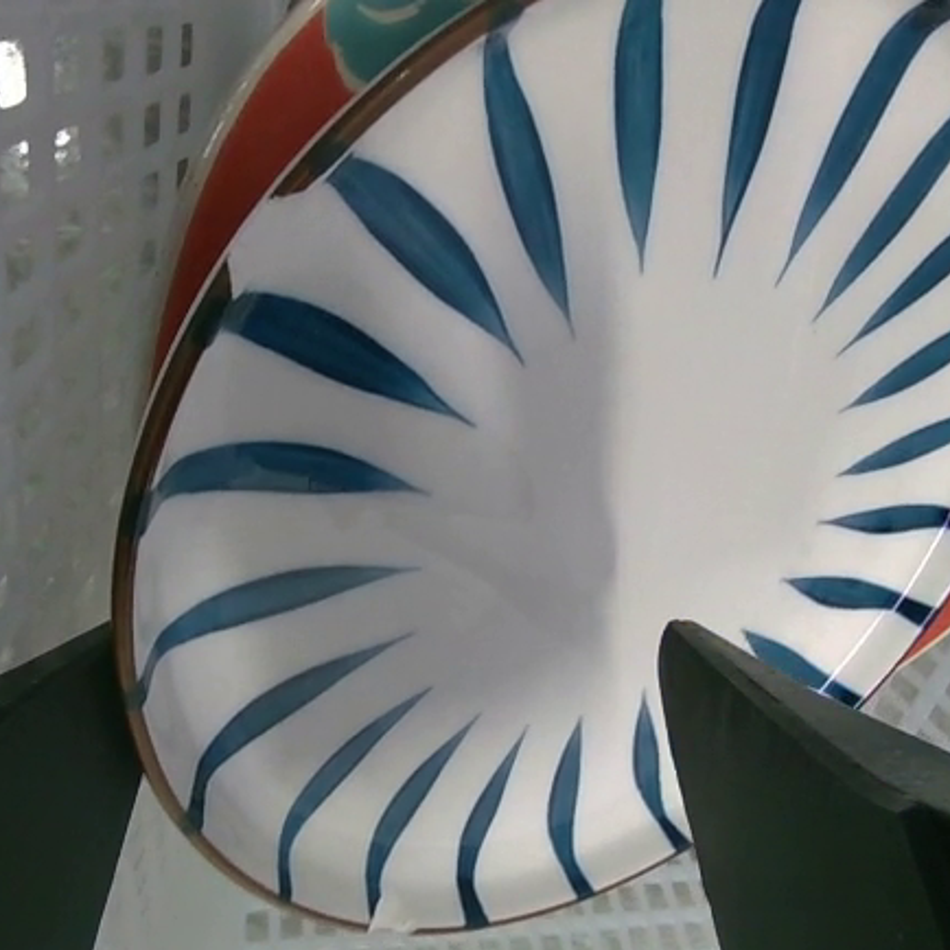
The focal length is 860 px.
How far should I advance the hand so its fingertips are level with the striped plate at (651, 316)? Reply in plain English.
The along-axis distance from the fingertips to the striped plate at (651, 316) works out to 0.042 m.
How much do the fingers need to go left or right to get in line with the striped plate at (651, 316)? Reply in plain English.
Centering the tool tip on the striped plate at (651, 316) calls for a sideways translation of 0.041 m right.
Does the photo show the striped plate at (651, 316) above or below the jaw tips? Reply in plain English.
In the photo, the striped plate at (651, 316) is above the jaw tips.
